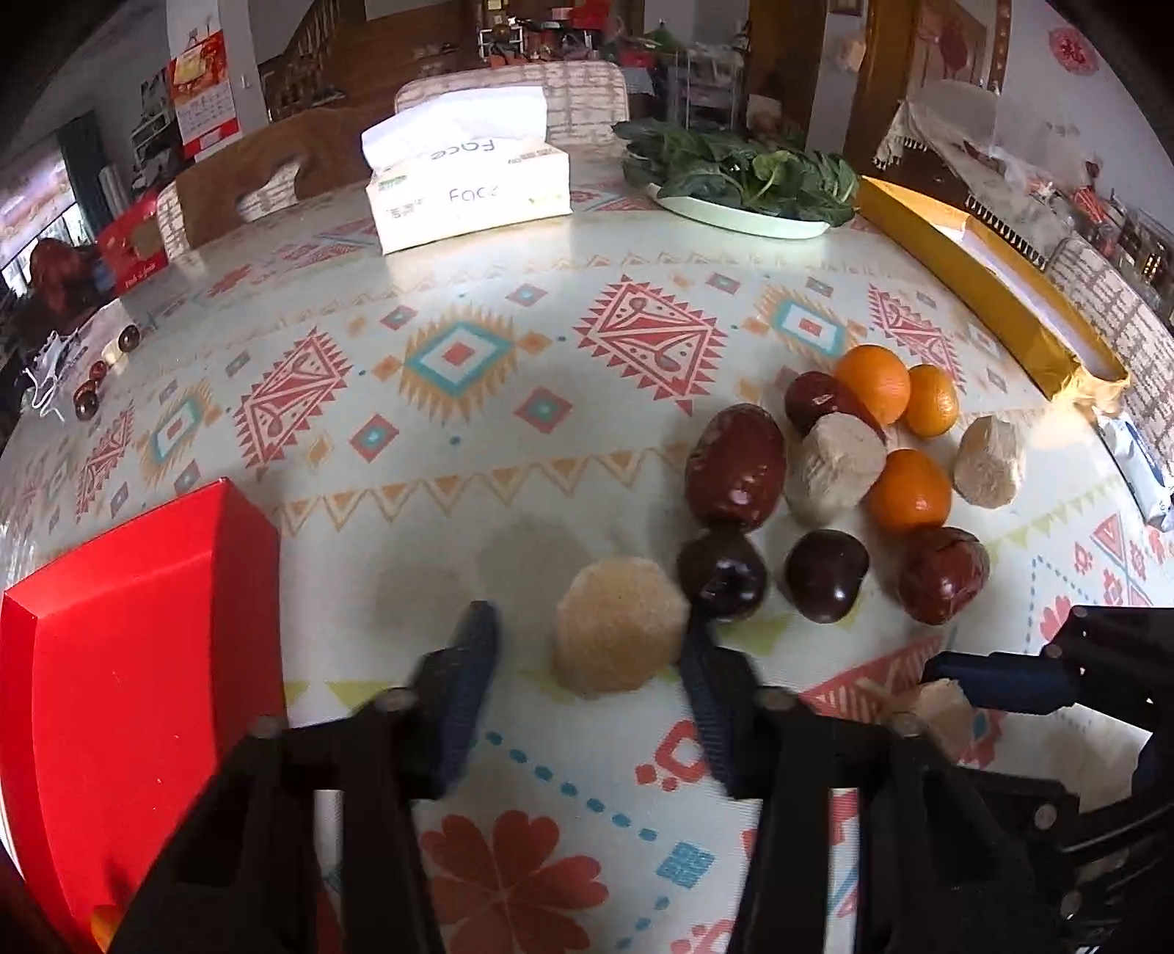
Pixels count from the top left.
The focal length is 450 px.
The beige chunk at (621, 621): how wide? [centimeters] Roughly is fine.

3 centimeters

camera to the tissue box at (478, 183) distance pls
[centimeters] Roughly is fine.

25 centimeters

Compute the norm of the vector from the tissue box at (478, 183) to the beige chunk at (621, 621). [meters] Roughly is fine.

0.29 meters

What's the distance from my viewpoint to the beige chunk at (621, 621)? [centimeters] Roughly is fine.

10 centimeters

